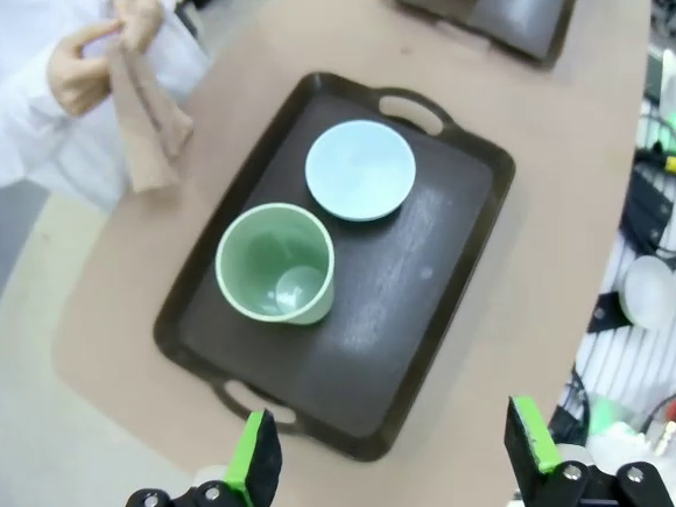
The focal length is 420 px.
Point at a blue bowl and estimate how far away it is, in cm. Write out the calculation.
Position in the image: (359, 169)
Opposite edges: (305, 171), (415, 171)
Size in the image = 415 - 305 = 110 px
True size ~ 11.4 cm
Depth = focal length * true size / size in the image = 420 * 11.4 / 110 = 43.5 cm
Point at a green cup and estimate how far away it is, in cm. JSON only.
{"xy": [276, 266], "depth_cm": 42.4}
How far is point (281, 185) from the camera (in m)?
0.48
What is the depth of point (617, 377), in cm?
58.1
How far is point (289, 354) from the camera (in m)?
0.45
